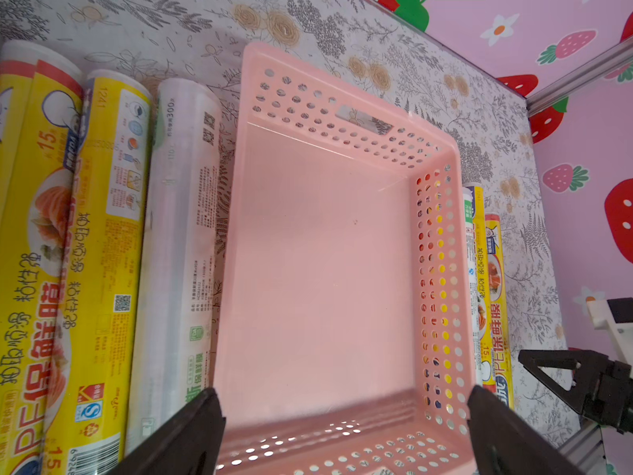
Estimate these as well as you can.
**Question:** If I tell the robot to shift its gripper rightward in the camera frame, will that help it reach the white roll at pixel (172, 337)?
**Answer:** no

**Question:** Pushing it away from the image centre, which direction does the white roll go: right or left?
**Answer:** left

